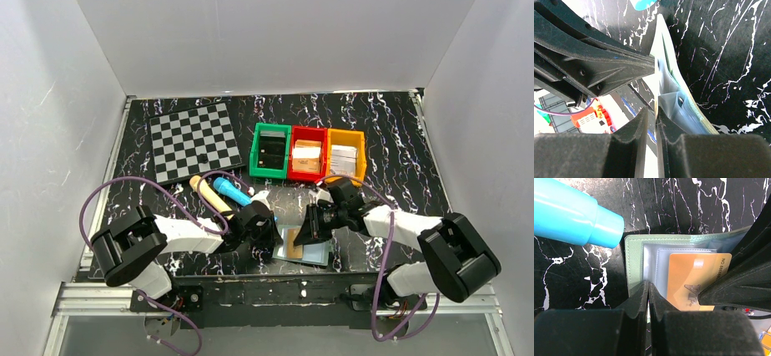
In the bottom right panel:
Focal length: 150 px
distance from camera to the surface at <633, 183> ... 118 millimetres.
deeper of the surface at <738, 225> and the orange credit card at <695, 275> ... The surface at <738, 225>.
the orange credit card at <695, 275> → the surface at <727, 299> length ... 37 millimetres.
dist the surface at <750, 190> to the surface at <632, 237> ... 220 millimetres.
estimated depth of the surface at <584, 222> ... 80 millimetres.
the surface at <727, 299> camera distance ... 132 millimetres.
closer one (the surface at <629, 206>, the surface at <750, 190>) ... The surface at <629, 206>.
